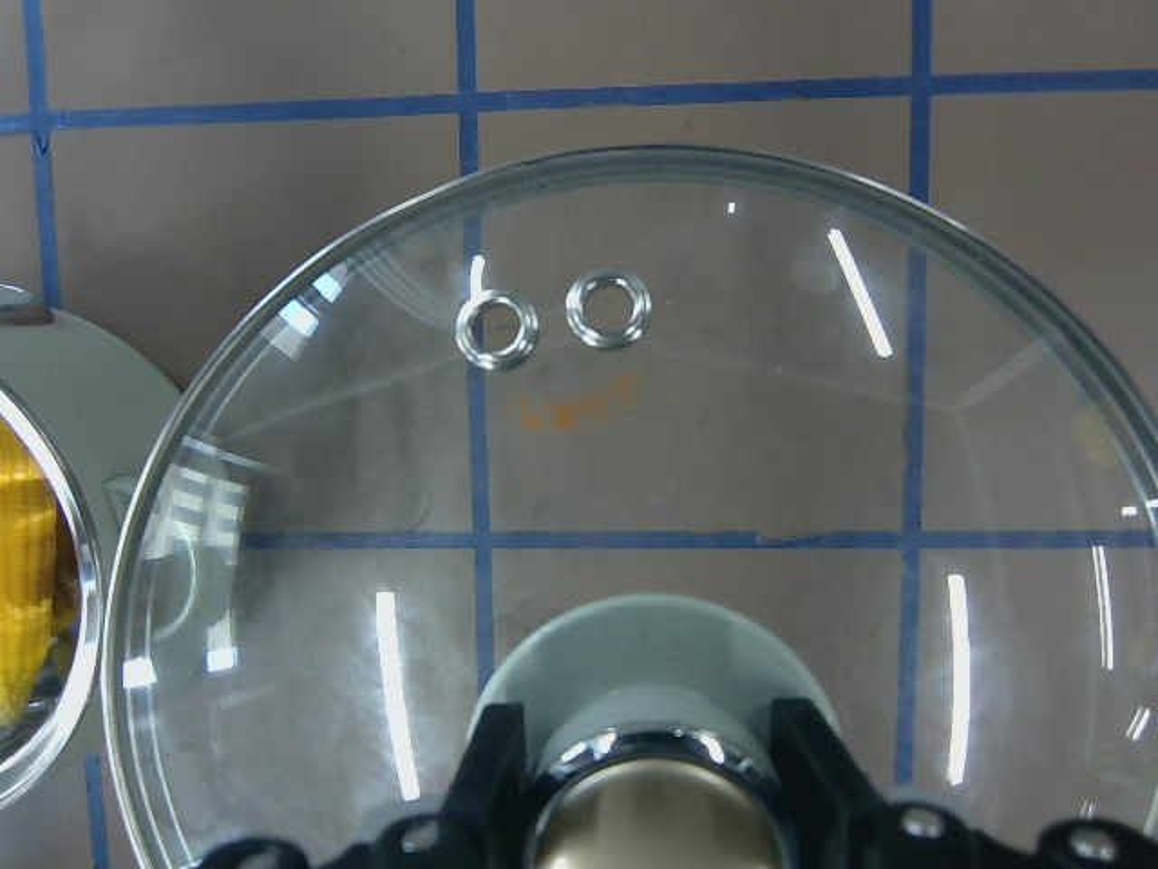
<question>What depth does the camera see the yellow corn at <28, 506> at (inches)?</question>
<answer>I'd say 15.8 inches.</answer>
